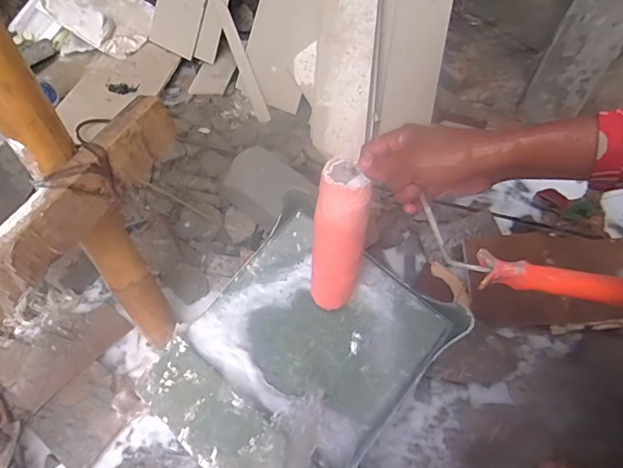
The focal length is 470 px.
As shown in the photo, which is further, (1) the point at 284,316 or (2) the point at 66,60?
(2) the point at 66,60

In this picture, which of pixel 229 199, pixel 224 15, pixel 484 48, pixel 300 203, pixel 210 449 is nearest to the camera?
pixel 210 449

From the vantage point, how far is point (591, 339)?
79.3 cm

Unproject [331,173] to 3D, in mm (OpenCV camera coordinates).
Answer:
(19, -61, 478)

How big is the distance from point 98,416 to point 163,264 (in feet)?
0.85

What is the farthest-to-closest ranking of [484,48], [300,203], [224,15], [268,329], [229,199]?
1. [484,48]
2. [224,15]
3. [229,199]
4. [300,203]
5. [268,329]

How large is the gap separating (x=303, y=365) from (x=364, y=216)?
0.784ft

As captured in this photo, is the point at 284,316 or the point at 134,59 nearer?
the point at 284,316

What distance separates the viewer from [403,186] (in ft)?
1.50

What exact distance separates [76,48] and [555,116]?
3.635 ft

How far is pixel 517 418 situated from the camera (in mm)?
697

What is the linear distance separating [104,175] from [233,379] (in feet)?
0.98

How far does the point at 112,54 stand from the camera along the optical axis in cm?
104.0

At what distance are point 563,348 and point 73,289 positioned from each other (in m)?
0.80

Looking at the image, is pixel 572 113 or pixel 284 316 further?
pixel 572 113

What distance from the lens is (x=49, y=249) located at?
46.9cm

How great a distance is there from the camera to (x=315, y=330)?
64.7cm

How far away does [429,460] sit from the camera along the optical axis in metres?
0.65

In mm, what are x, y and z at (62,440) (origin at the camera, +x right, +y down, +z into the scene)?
(-344, 285, 633)

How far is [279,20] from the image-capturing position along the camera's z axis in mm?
946

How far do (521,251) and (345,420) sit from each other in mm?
446

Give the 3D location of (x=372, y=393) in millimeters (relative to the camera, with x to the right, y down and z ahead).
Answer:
(76, 202, 607)

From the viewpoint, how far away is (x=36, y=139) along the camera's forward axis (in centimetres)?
46.7
